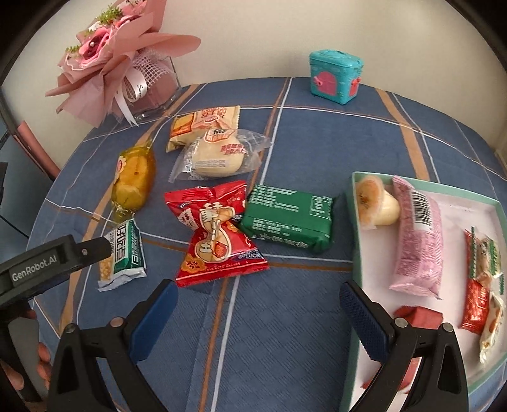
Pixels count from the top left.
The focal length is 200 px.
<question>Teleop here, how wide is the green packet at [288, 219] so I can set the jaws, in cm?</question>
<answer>roughly 4.4 centimeters</answer>
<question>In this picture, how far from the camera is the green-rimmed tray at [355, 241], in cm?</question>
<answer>Somewhere near 13.6 centimeters.</answer>
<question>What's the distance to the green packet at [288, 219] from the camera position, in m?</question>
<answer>Estimated at 0.146 meters.</answer>
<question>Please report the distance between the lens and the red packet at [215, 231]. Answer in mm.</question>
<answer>It's 132 millimeters away.</answer>
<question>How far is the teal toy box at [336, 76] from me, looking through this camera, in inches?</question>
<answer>About 8.6 inches from the camera.</answer>
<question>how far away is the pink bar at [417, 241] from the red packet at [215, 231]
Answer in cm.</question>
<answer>I'd say 15.1 centimeters.</answer>
